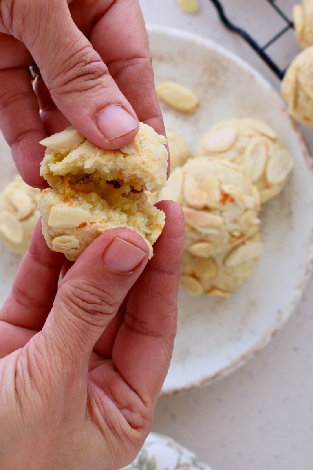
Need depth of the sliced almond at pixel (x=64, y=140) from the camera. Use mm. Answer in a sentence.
The estimated depth of the sliced almond at pixel (x=64, y=140) from the camera is 209 millimeters.
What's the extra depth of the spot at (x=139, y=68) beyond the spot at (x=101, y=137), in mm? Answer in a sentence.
Measured from the camera, the spot at (x=139, y=68) sits behind the spot at (x=101, y=137) by 53 millimeters.
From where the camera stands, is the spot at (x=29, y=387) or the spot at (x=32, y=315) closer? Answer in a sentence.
Comparing the spot at (x=29, y=387) with the spot at (x=32, y=315), the nearer to the camera is the spot at (x=29, y=387).
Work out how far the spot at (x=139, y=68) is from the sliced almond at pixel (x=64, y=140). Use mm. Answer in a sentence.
A string stretched from the spot at (x=139, y=68) to the sliced almond at pixel (x=64, y=140) would measure 65 millimeters.
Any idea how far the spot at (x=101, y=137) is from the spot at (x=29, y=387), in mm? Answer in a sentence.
The real-world distance between the spot at (x=101, y=137) and the spot at (x=29, y=387) is approximately 84 millimeters.
